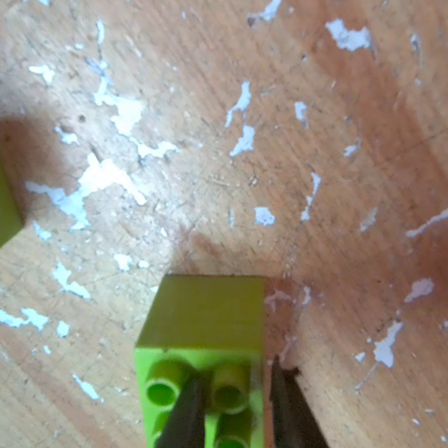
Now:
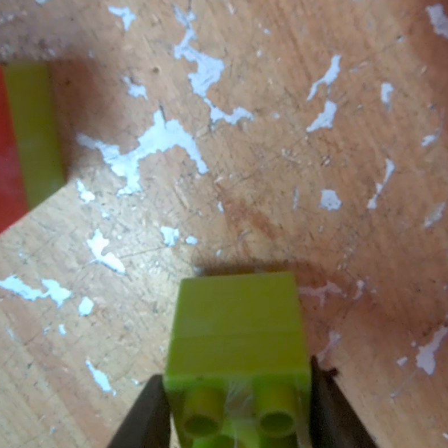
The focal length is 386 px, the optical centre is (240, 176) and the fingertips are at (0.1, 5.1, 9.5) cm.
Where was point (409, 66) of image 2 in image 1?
[318, 82]
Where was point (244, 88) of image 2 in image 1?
[164, 124]
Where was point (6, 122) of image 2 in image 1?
out of view
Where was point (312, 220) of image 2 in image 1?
[250, 236]
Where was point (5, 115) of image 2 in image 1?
out of view
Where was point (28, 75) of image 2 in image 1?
out of view
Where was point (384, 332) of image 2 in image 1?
[338, 331]
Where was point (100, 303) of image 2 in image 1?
[74, 325]
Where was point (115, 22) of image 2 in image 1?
[37, 79]
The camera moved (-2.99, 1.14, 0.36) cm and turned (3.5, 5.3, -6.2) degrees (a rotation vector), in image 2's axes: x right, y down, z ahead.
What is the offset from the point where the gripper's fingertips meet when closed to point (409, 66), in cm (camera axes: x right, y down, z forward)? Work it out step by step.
In image 1: (318, 82)
Lens distortion: small
With the camera's turn undone = (318, 82) rotated by (-3.5, -5.3, 6.2) degrees = (289, 115)
Shift in x = 289 − 409 = -120 px
Pixels from centre = 289 − 240 = 49 px
Depth = (focal length × move right − pixels from centre × move ahead) ÷ shift = (386 × (-2.99) − 49 × 0.36) ÷ (-120) = (-1154.14 − 17.64) ÷ (-120) = -1171.78 ÷ (-120) = 9.8 cm
Right of the camera ≈ 4.3 cm
Down from the camera ≈ -2.6 cm
From the fingertips = (right, down, depth) − fingertips = (4.3, -2.6, 9.8) − (0.1, 5.1, 9.5) = (4.2, -7.7, 0.3) cm
Would the fingertips close on that exact spot? no
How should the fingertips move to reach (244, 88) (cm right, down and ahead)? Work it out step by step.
In image 1: (164, 124)
Lens distortion: small
With the camera's turn undone = (164, 124) rotated by (-3.5, -5.3, 6.2) degrees = (132, 137)
Shift in x = 132 − 244 = -112 px
Pixels from centre = 132 − 240 = -108 px
Depth = (focal length × move right − pixels from centre × move ahead) ÷ shift = (386 × (-2.99) − (-108) × 0.36) ÷ (-112) = (-1154.14 − (-38.88)) ÷ (-112) = -1115.26 ÷ (-112) = 10.0 cm
Right of the camera ≈ 0.1 cm
Down from the camera ≈ -2.1 cm
From the fingertips = (right, down, depth) − fingertips = (0.1, -2.1, 10.0) − (0.1, 5.1, 9.5) = (0.0, -7.2, 0.5) cm
Would the fingertips close on that exact spot? no
